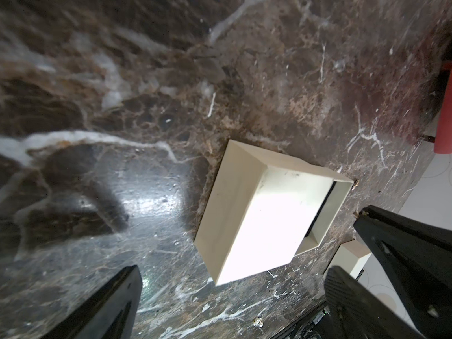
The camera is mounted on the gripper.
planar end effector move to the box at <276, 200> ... 2.7 cm to the right, 2.2 cm up
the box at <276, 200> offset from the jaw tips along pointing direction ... 3.0 cm
